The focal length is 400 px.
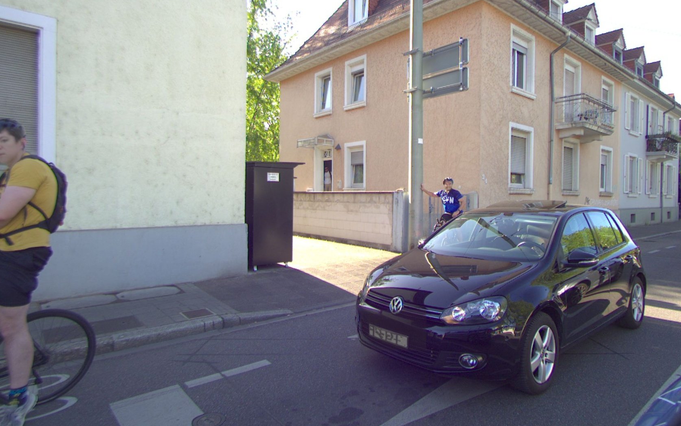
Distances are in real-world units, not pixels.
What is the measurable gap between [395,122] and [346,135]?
9.02ft

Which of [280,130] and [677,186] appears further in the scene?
[677,186]

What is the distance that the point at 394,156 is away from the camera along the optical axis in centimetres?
1471

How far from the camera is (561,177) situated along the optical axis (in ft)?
51.3

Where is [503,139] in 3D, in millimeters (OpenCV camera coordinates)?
(5198, -2254, 12767)

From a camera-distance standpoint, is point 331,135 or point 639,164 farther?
point 639,164

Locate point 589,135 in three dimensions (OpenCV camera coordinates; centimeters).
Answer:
(1036, -311, 1655)

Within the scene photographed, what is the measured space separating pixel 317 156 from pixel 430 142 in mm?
6544

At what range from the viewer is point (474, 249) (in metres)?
5.26

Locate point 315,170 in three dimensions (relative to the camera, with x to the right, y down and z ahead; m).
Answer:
(-1.17, -1.88, 18.57)

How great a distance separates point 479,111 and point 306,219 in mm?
6204

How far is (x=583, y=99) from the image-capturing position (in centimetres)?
1663

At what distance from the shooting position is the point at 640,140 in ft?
71.4

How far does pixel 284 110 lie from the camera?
67.6ft

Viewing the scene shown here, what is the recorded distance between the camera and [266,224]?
7.55 metres

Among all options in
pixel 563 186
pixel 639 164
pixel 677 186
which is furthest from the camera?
pixel 677 186

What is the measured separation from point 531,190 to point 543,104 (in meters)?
3.12

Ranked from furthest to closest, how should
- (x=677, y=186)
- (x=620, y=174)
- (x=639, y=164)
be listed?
(x=677, y=186)
(x=639, y=164)
(x=620, y=174)

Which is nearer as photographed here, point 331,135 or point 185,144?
point 185,144

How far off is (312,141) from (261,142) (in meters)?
10.4

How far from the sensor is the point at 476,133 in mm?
12083

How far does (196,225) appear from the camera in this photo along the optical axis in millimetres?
6660

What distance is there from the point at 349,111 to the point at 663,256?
11.4m
